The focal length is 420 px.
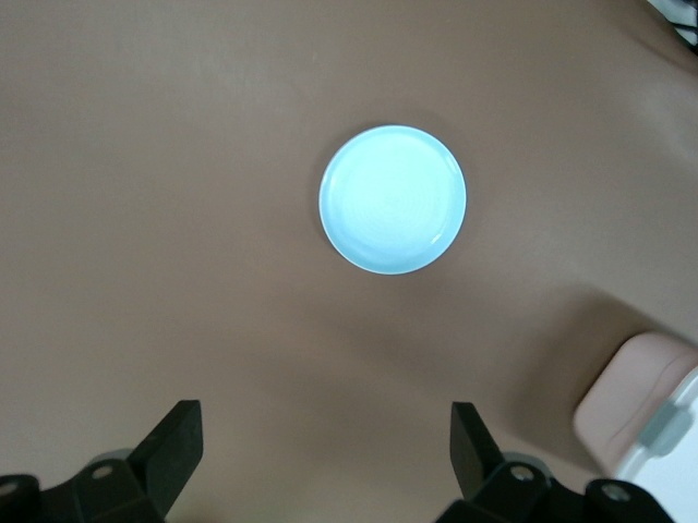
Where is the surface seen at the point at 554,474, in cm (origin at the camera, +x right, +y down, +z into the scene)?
(32.5, 33.6, 67.4)

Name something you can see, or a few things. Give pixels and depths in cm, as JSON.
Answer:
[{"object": "blue plate", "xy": [393, 199], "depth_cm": 54.2}]

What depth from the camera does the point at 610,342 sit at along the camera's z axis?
0.62 meters

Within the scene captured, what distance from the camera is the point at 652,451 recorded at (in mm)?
486

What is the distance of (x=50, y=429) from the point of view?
0.59 m

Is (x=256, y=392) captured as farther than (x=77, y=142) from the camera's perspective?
Yes

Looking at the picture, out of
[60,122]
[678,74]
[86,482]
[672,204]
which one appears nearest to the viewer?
[86,482]

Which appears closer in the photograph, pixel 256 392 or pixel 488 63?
pixel 488 63

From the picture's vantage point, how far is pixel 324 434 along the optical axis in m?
0.62

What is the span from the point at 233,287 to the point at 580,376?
0.53 metres

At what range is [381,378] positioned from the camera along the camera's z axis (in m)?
0.61

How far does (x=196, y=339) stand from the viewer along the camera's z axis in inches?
22.60

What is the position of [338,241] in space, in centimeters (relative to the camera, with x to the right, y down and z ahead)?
(-1.8, -3.2, 54.5)

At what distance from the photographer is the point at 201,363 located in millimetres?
583

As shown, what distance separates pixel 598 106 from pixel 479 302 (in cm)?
29.6

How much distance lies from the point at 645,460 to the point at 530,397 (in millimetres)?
165

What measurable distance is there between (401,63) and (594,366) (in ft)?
1.69

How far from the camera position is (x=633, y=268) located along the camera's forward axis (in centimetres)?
59.7
